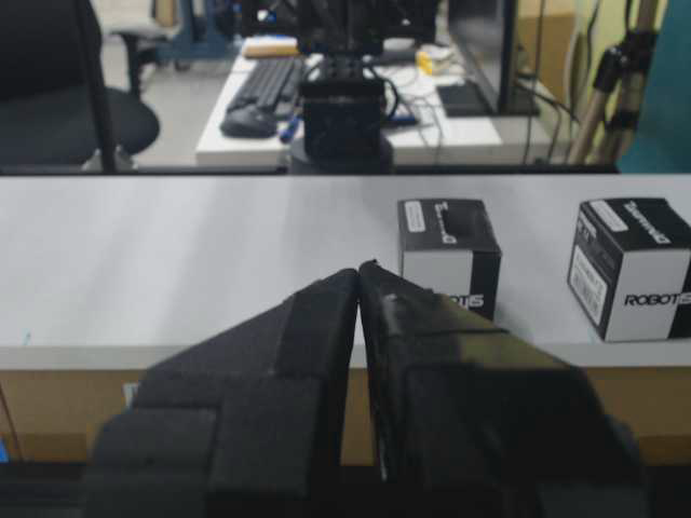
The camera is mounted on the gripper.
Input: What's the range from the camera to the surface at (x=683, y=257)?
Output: About 33 cm from the camera.
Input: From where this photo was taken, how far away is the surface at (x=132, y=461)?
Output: About 8 cm from the camera.
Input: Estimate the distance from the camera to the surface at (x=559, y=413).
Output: 8 cm.
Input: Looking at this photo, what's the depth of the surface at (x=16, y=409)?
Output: Approximately 41 cm.
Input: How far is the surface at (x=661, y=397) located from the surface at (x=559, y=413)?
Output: Roughly 34 cm.
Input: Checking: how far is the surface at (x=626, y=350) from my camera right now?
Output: Maybe 36 cm.
